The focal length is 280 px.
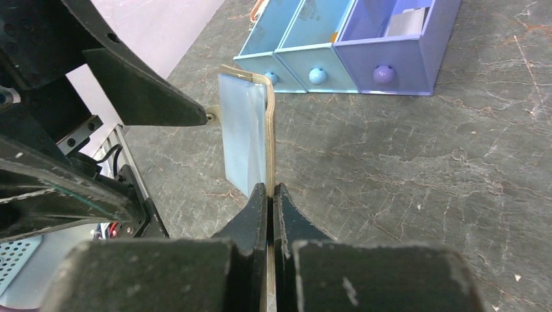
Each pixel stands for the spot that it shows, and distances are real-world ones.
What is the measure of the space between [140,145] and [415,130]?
0.54m

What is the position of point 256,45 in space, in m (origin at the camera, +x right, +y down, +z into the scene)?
(-0.025, -0.150, 0.376)

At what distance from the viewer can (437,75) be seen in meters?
0.27

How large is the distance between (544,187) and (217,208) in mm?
318

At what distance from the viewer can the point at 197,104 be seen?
0.19m

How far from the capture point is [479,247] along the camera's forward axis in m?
0.20

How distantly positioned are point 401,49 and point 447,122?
0.254 ft

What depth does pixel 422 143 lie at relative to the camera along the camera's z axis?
0.816 ft

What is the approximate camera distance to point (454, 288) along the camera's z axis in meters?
0.03

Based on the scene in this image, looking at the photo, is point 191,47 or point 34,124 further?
point 191,47

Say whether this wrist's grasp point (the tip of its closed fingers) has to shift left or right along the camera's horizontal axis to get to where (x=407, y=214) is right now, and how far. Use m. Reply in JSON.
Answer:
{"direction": "right", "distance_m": 0.112}

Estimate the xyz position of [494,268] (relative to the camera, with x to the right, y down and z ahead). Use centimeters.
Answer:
(14.6, 7.4, 18.5)

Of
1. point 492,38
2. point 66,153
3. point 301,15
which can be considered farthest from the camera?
point 301,15

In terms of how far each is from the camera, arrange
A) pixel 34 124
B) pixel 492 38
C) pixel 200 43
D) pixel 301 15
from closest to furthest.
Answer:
pixel 34 124 < pixel 492 38 < pixel 301 15 < pixel 200 43

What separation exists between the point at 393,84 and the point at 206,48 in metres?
0.47

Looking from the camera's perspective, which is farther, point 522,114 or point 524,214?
point 522,114

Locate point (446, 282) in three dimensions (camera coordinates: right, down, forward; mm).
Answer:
(19, 14, 31)

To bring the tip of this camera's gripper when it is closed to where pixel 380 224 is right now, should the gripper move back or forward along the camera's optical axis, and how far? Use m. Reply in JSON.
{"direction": "forward", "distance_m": 0.091}

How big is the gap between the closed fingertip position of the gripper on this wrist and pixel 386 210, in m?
0.14

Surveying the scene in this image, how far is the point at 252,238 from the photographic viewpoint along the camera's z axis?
7.7cm

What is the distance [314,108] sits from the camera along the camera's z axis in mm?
346

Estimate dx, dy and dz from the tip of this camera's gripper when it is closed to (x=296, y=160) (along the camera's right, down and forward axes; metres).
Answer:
(0.027, -0.013, 0.177)

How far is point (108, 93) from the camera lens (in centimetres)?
20.3

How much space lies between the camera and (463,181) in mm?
218

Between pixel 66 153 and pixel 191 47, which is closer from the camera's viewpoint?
pixel 66 153

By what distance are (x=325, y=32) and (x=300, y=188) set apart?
0.21 m

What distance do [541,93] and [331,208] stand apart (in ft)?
0.61
